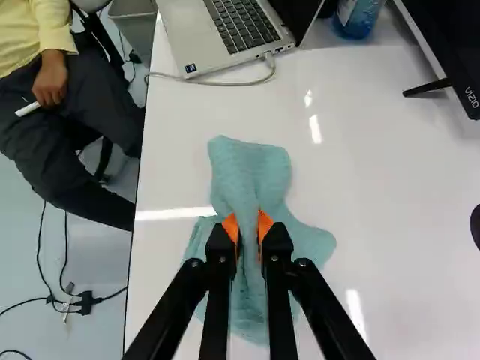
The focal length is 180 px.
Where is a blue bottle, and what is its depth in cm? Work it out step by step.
Location: (359, 19)
Endpoints: (333, 20), (376, 20)
Span in the image = 376 - 333 = 43 px
Real span ≈ 7.7 cm
Distance = focal length * real span / span in the image = 180 * 7.7 / 43 = 32.2 cm
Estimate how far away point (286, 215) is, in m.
0.234
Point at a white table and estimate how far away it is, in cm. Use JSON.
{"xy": [359, 194], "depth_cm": 25.1}
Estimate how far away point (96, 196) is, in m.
0.641
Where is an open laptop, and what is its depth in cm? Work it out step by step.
Location: (218, 33)
Endpoints: (168, 39), (303, 39)
Span in the image = 303 - 168 = 135 px
Real span ≈ 25.5 cm
Distance = focal length * real span / span in the image = 180 * 25.5 / 135 = 34.0 cm
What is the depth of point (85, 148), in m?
1.183
